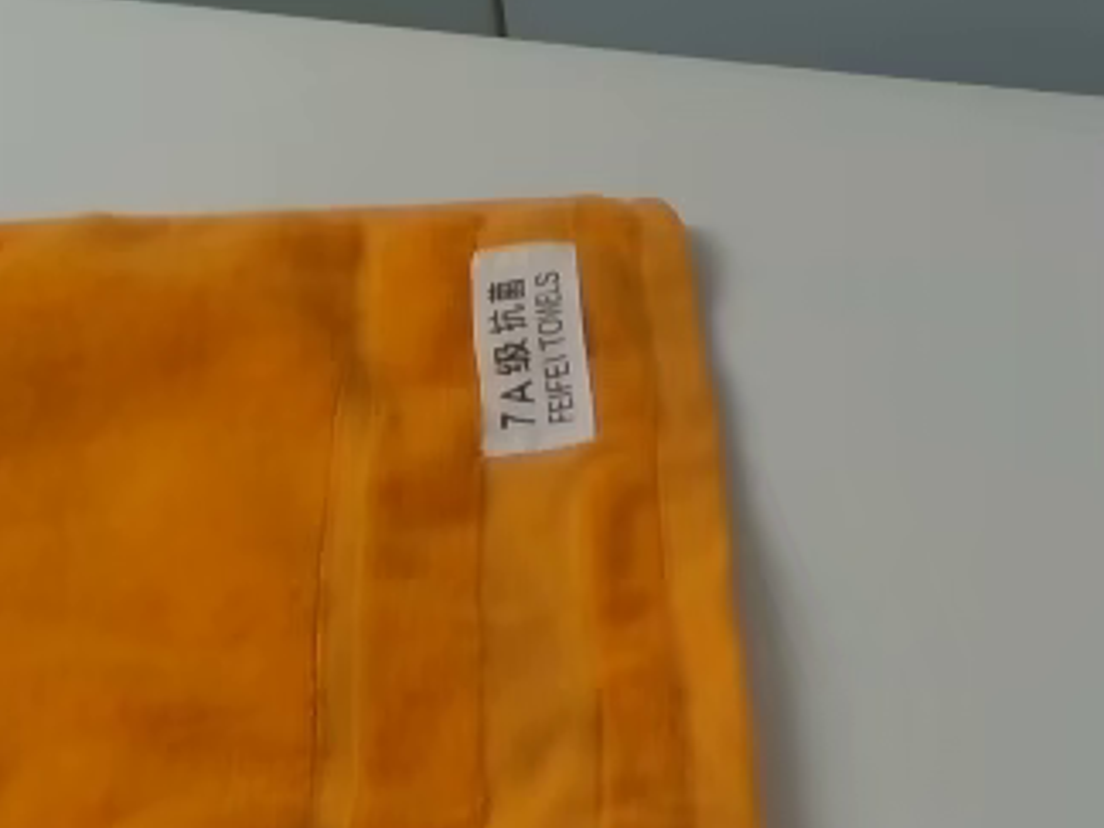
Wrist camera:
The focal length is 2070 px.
(1) What's the actual width across the label located at (x=529, y=345)?
(1) 5.7 centimeters
(2) 8.3 centimeters
(3) 2.6 centimeters
(4) 3.9 centimeters
Solution: 3
(2) Work out how far the label located at (x=529, y=345) is from the camera's viewpoint.
(1) 172.2 centimeters
(2) 312.7 centimeters
(3) 94.8 centimeters
(4) 52.2 centimeters
Solution: 4
